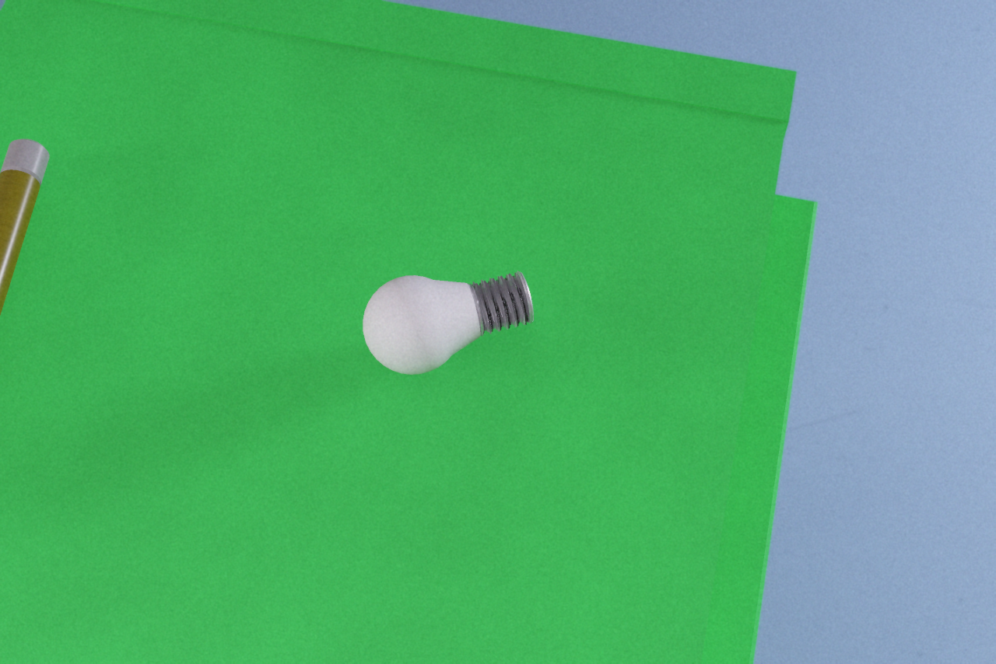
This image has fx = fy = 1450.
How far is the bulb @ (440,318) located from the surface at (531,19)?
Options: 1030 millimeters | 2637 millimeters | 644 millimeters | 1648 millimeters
644 millimeters
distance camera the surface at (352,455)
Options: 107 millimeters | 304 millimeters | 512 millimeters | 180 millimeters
304 millimeters
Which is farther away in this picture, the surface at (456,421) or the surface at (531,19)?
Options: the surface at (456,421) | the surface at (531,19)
the surface at (531,19)
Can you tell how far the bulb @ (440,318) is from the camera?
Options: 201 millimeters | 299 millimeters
299 millimeters
